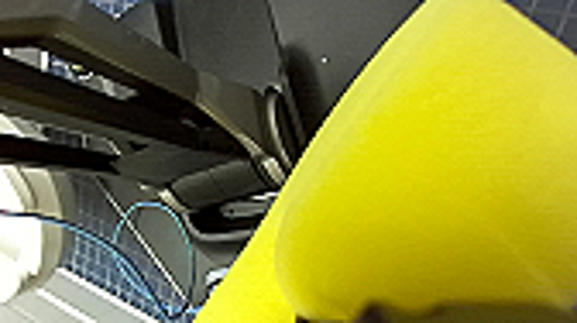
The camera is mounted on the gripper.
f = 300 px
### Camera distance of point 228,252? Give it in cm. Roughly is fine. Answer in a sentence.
From the lens, point 228,252 is about 45 cm away.

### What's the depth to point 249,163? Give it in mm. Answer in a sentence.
Point 249,163 is at a depth of 332 mm.

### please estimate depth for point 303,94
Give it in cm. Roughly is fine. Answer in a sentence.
In camera coordinates, point 303,94 has a depth of 40 cm.

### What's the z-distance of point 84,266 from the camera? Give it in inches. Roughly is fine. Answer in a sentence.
From where the picture was taken, point 84,266 is about 41 in away.

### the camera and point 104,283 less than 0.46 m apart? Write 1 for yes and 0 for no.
0

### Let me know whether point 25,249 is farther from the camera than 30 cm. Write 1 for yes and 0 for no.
1

